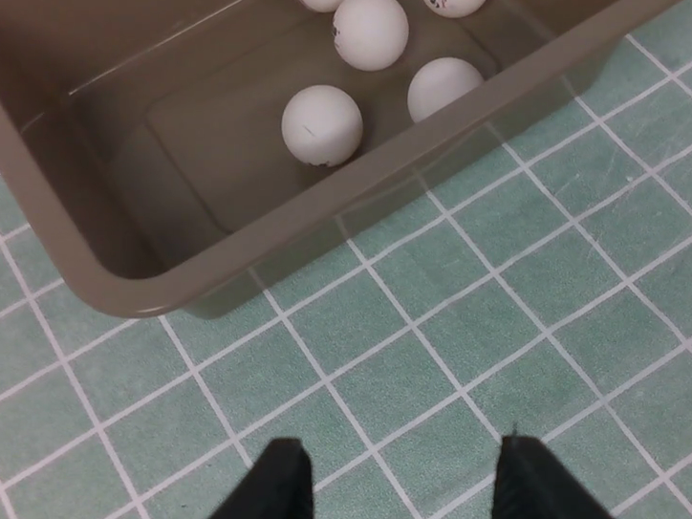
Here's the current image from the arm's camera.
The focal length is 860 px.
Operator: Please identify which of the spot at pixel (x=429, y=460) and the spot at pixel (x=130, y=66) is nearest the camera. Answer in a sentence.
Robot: Of the spot at pixel (x=429, y=460) and the spot at pixel (x=130, y=66), the lower depth value goes to the spot at pixel (x=429, y=460).
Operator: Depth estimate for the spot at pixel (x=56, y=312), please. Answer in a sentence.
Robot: The spot at pixel (x=56, y=312) appears at a camera distance of 42.4 cm.
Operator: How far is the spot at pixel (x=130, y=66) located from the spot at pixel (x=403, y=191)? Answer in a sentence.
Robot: A straight line from the spot at pixel (x=130, y=66) to the spot at pixel (x=403, y=191) would be 18.3 cm long.
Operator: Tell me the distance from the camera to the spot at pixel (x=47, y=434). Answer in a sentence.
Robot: Seen from the camera, the spot at pixel (x=47, y=434) lies at a depth of 39.5 cm.
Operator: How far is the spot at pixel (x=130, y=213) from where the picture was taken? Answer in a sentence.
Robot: The z-distance from the camera to the spot at pixel (x=130, y=213) is 44.1 cm.
